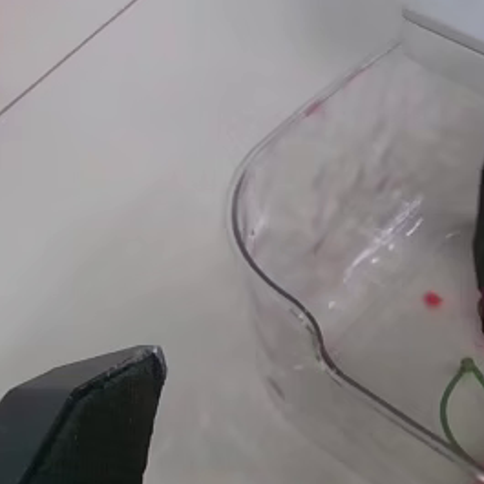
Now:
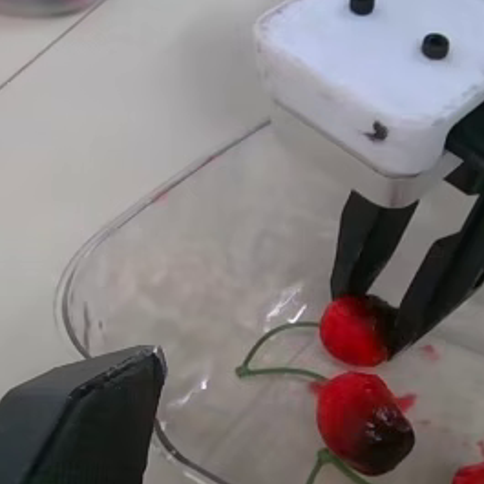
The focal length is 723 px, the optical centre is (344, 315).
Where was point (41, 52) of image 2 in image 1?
out of view
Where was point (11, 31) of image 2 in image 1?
out of view
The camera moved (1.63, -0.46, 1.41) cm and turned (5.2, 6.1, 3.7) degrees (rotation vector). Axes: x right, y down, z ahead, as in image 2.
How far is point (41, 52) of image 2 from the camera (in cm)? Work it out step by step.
Match in image 1: out of view, so can't triangulate
Depth ≈ 39.1 cm
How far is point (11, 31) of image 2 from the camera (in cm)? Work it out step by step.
Match in image 1: out of view, so can't triangulate
Depth ≈ 40.1 cm
